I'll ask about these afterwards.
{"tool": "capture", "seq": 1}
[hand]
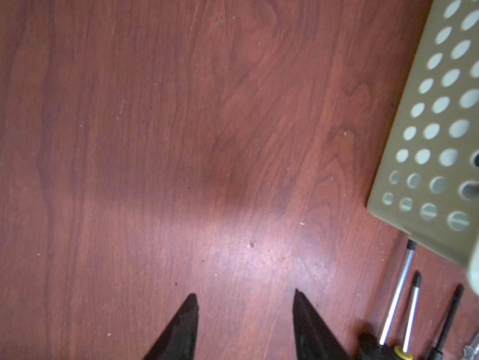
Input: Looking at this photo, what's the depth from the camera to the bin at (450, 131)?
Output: 4.2 inches.
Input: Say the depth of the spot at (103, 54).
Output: 5.4 inches.
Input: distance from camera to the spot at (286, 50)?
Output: 5.7 inches.
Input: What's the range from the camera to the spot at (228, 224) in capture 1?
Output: 6.3 inches.
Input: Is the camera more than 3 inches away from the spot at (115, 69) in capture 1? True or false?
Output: True.
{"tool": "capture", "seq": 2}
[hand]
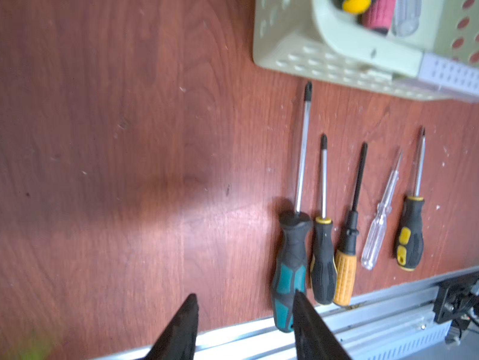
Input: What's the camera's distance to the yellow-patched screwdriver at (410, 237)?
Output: 8.9 inches.
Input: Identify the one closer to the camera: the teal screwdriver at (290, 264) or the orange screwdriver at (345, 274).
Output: The teal screwdriver.
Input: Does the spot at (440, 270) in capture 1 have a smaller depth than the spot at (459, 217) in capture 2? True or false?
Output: True.
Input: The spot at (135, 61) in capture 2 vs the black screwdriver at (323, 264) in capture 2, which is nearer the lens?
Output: The spot at (135, 61) in capture 2.
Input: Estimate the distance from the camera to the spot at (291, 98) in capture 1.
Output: 5.8 inches.
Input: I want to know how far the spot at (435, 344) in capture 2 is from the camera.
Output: 13.2 inches.
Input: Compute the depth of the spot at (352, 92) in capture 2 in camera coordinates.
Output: 7.2 inches.
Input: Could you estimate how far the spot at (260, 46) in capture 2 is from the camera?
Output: 5.1 inches.
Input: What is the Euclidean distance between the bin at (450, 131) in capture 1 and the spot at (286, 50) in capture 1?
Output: 4.3 inches.
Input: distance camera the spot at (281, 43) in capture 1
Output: 5.6 inches.
